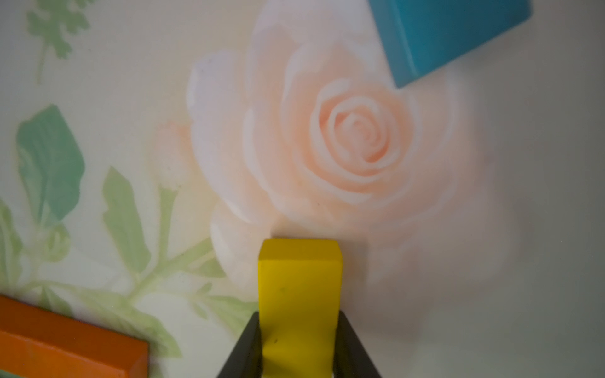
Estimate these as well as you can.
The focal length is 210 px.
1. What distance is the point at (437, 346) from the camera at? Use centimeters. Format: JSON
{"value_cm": 9.6}
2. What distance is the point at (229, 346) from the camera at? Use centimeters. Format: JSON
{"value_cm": 11.0}
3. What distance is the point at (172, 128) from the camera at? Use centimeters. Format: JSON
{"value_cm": 8.1}
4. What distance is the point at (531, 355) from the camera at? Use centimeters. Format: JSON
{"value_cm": 9.2}
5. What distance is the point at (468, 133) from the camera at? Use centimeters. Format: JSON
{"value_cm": 7.1}
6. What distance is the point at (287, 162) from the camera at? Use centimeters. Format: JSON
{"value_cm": 8.0}
